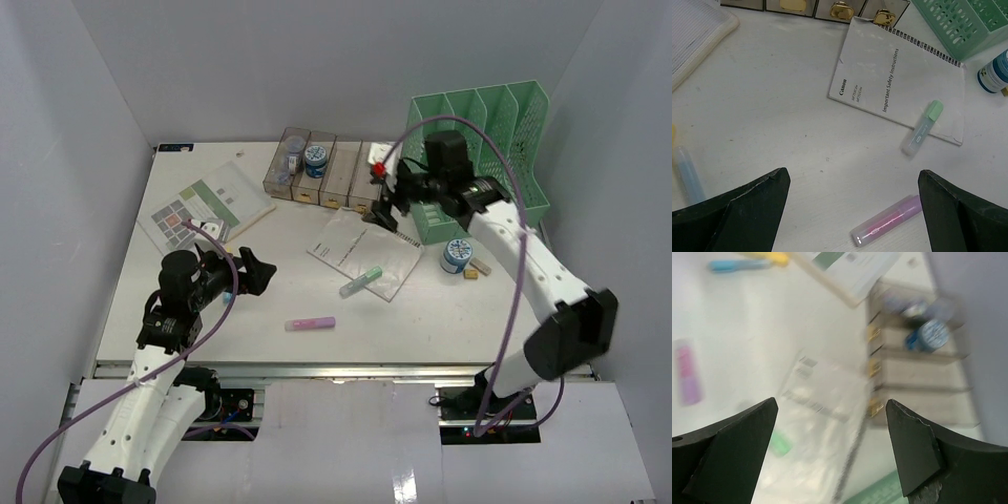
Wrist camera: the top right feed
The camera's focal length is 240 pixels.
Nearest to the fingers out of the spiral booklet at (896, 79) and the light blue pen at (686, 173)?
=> the light blue pen
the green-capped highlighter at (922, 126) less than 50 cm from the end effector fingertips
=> yep
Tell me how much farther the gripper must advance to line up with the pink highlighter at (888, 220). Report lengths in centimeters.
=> around 4.8 cm
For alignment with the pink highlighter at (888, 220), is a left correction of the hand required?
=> nope
